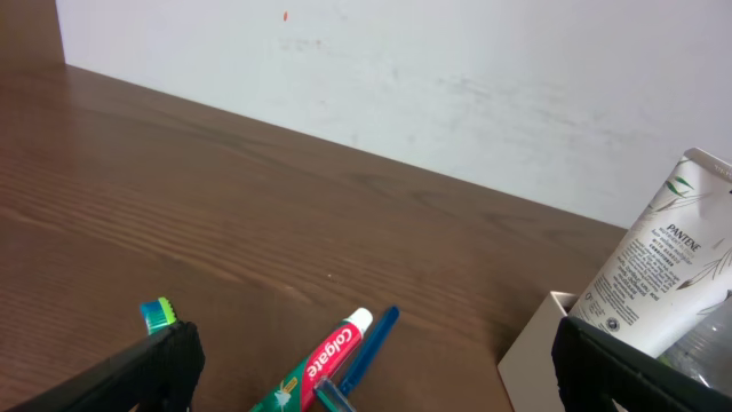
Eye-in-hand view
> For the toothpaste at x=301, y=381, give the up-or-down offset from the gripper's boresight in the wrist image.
Just 13.6 centimetres down.
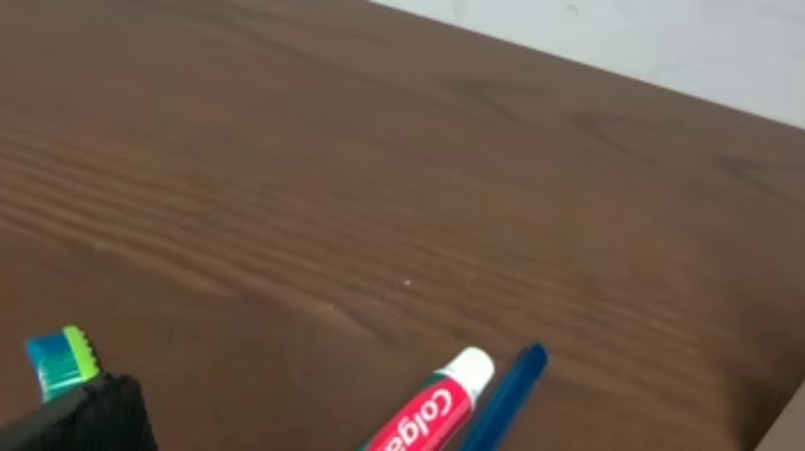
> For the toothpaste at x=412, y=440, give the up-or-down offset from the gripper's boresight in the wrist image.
Just 13.7 centimetres down.
